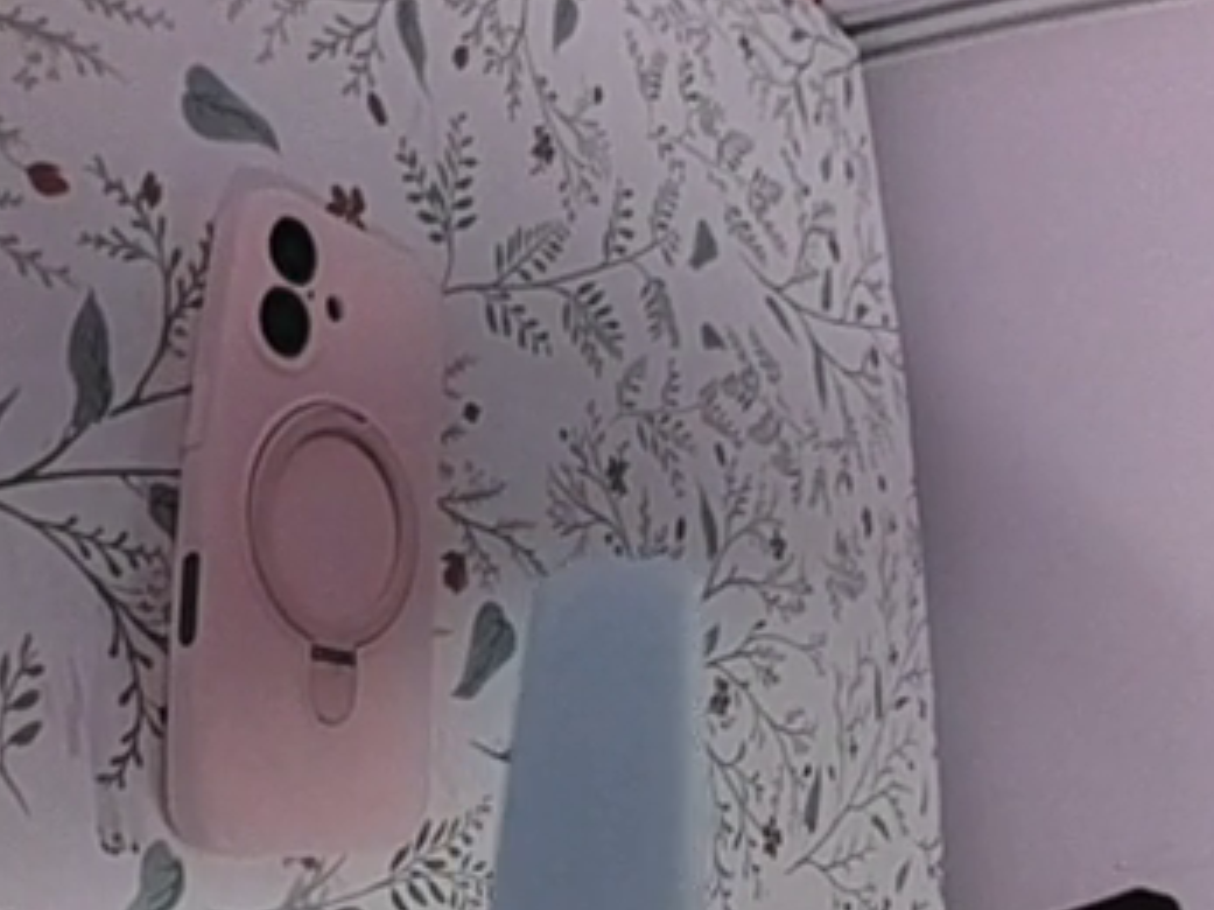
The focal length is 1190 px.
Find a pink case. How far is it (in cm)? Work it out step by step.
Pixel: (306, 484)
Edge pixels: (294, 851), (316, 204)
Size in pixels = √((316 − 294)² + (851 − 204)²) = 647 px
Physical size ≈ 15.1 cm
Depth = focal length × physical size / size in pixels = 1190 × 15.1 / 647 = 27.8 cm
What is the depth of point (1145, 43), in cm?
66.8
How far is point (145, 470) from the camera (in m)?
0.234
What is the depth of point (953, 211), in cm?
73.7
